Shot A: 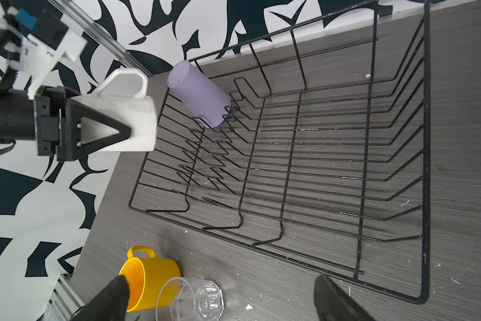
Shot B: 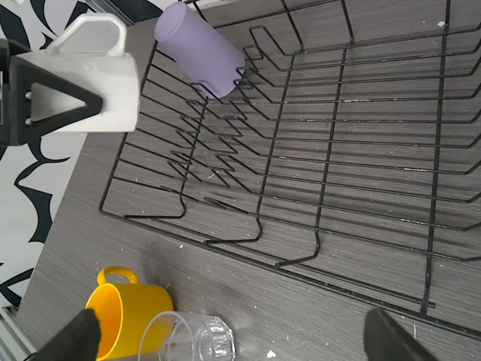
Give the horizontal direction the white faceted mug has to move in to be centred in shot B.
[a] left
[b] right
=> b
